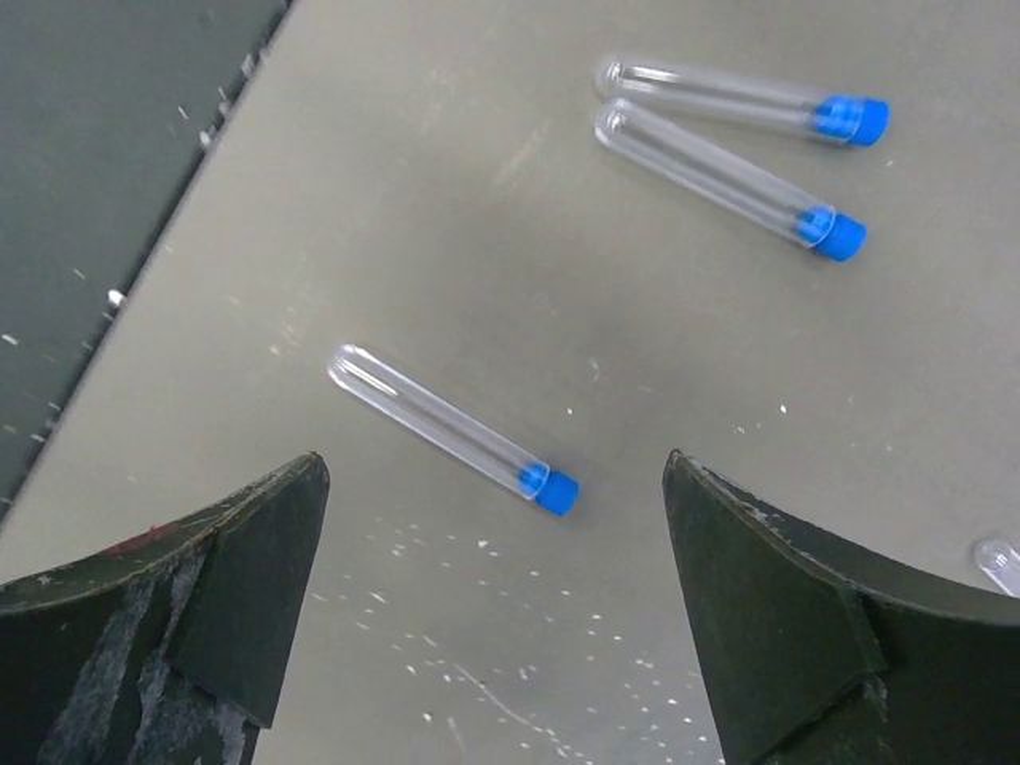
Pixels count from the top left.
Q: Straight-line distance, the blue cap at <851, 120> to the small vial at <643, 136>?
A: 2.3 inches
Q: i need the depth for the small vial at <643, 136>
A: 7.1 inches
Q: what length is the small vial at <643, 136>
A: 3.5 inches
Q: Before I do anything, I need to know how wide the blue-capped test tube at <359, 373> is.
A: 0.5 inches
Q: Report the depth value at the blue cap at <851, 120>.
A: 6.9 inches
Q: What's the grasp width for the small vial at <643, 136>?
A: 0.6 inches
